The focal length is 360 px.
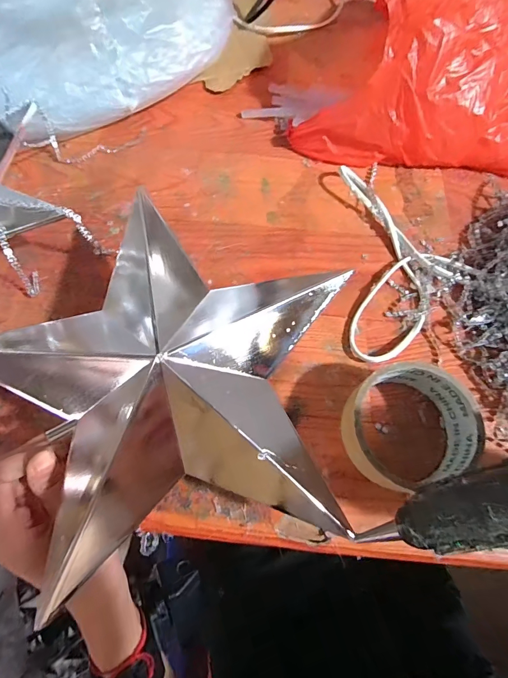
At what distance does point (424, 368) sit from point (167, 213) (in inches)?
10.61

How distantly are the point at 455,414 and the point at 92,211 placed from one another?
36.3cm

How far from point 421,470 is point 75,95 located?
0.454 metres

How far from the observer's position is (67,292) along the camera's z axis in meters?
0.323

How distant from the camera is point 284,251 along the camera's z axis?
33.6cm

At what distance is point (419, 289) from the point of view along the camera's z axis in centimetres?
31.8

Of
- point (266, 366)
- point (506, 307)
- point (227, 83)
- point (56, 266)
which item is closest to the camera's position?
point (266, 366)

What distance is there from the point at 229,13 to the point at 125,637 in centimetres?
55.7

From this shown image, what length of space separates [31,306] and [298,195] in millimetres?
269

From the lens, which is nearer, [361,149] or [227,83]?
[361,149]

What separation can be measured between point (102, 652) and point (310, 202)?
0.391 metres

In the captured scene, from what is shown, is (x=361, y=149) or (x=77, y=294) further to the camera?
(x=361, y=149)

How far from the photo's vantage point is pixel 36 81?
1.118ft

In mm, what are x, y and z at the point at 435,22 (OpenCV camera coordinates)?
(149, -260, 298)

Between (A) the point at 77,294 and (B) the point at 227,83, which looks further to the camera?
(B) the point at 227,83

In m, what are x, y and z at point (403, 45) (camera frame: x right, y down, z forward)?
(0.124, -0.243, 0.301)

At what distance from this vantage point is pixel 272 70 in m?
0.426

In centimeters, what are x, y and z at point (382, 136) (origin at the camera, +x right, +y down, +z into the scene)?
(12.3, -19.5, 34.9)

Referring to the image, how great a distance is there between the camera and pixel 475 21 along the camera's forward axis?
0.314 meters

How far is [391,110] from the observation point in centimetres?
33.1

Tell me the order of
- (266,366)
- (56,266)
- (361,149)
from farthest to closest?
(361,149), (56,266), (266,366)

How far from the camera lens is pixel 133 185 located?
1.206 feet

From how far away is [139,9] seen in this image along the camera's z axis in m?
0.326
